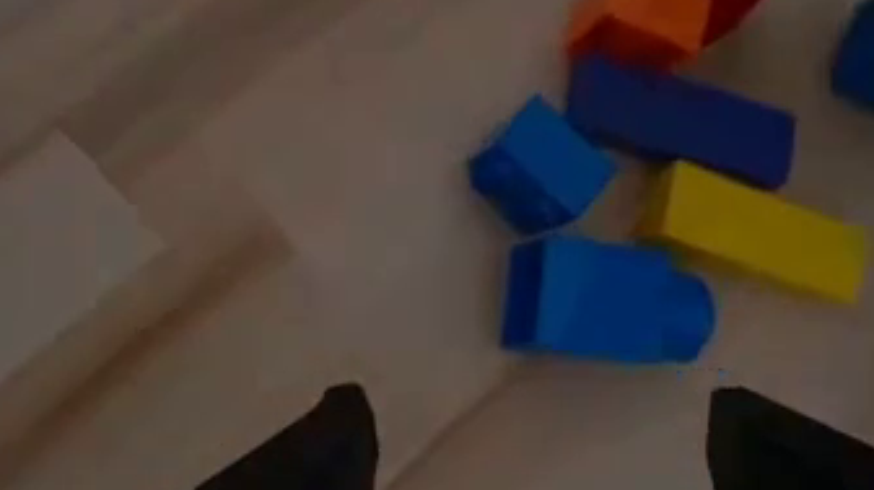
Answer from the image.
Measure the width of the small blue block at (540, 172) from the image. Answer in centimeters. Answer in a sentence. Side to side, the width of the small blue block at (540, 172) is about 3.3 cm.
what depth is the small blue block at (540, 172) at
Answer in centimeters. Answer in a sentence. The small blue block at (540, 172) has a depth from the camera of 23.5 cm.
